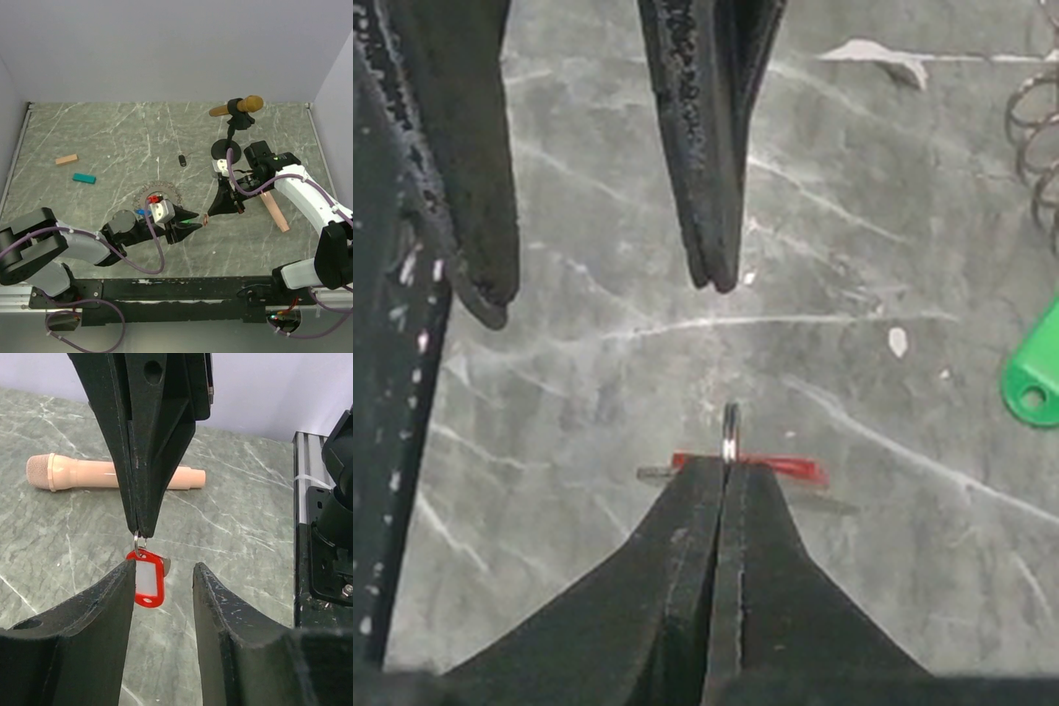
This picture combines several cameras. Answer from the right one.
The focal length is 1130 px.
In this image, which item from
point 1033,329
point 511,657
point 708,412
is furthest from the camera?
point 708,412

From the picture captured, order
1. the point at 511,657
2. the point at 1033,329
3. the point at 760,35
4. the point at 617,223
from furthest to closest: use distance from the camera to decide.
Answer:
the point at 617,223 > the point at 1033,329 > the point at 760,35 > the point at 511,657

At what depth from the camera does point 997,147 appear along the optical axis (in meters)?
0.309

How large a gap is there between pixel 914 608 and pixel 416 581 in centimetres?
14.0

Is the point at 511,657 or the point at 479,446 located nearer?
the point at 511,657

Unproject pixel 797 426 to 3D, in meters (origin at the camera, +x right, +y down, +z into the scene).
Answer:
(0.025, 0.020, 0.305)

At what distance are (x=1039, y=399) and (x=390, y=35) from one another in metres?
0.199

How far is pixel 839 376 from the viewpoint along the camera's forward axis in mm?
305

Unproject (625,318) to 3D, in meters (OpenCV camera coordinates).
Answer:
(-0.023, -0.010, 0.326)

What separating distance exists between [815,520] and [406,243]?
15.3 cm

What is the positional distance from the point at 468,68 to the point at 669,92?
3.5cm

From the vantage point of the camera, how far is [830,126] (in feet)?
1.064

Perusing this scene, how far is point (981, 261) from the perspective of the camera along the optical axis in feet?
0.992

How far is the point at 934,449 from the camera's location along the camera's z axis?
293mm

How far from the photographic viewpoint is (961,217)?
307 millimetres

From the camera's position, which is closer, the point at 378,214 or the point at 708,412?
the point at 708,412

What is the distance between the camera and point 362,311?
0.347 metres

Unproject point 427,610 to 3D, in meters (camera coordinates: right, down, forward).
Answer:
(-0.077, 0.072, 0.320)

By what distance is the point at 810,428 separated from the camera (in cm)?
30.4

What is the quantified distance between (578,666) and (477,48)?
10.9 centimetres

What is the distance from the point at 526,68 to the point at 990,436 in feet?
0.599

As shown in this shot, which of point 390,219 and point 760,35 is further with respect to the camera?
point 390,219

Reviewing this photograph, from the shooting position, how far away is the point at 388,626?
0.322 metres
